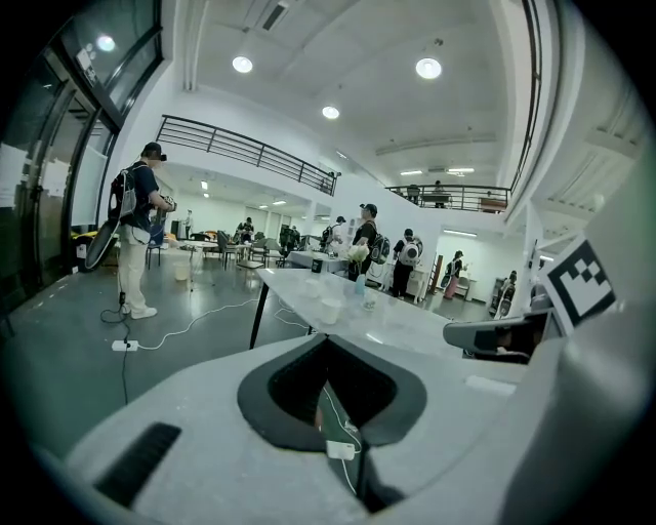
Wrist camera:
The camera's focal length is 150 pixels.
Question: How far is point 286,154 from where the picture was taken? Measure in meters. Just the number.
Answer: 4.377

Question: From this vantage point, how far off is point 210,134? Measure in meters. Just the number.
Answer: 2.913

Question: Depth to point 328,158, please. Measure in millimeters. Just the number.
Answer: 5491

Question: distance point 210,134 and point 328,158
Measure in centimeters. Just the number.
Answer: 414.3

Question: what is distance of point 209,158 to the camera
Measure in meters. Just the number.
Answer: 3.098

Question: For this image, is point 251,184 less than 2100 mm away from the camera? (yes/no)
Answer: no

